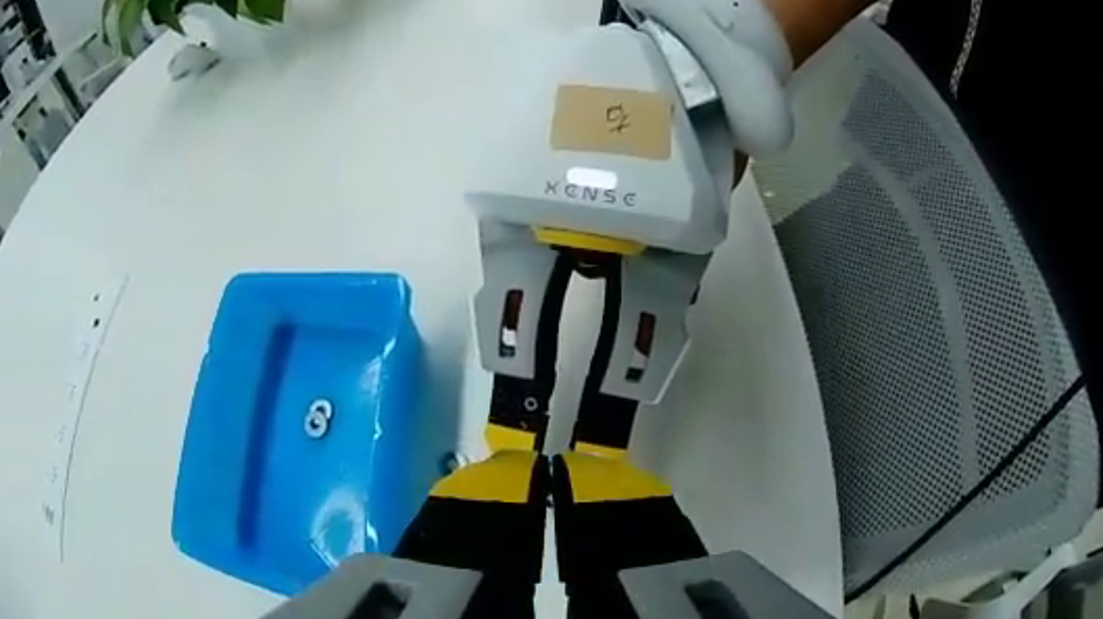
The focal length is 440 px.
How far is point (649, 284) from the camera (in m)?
0.153
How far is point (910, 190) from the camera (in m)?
0.231
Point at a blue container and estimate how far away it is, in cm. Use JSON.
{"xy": [280, 497], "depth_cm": 18.8}
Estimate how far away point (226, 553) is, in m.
0.143
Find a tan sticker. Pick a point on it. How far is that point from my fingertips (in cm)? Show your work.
Where the fingertips would meet: at (558, 460), depth ≈ 11.6 cm
Tan sticker: at (618, 121), depth ≈ 9.2 cm
Ahead = object depth - fingertip depth = 9.2 - 11.6 = -2.4 cm
Right of the fingertips ≈ 1.2 cm
Down from the fingertips ≈ -8.7 cm
Distance = √(ahead² + right² + down²) = √((-2.4)² + 1.2² + (-8.7)²) = 9.1 cm
